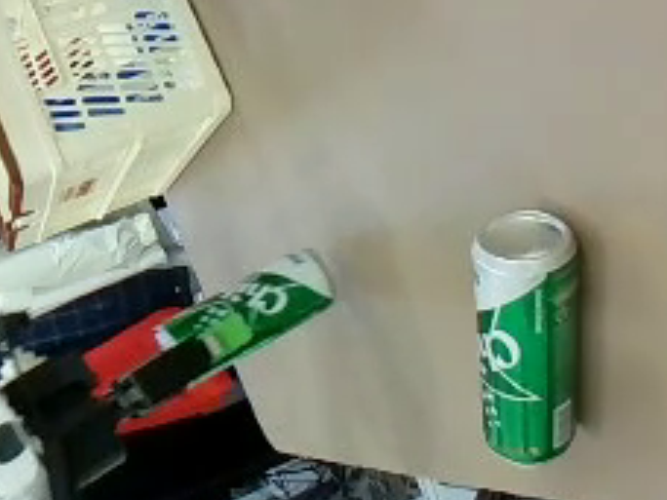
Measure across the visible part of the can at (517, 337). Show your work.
True span ≈ 5.1 cm
Opposite edges: (478, 337), (577, 337)
Apparent span = 577 - 478 = 99 px
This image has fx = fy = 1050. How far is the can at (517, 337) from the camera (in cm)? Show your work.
Distance = focal length · true span / apparent span = 1050 · 5.1 / 99 = 54.1 cm
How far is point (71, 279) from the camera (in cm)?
223.3
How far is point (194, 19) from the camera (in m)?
0.911
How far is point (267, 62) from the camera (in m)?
0.799
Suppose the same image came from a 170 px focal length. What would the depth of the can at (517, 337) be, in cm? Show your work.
Distance = focal length · true span / apparent span = 170 · 5.1 / 99 = 8.8 cm
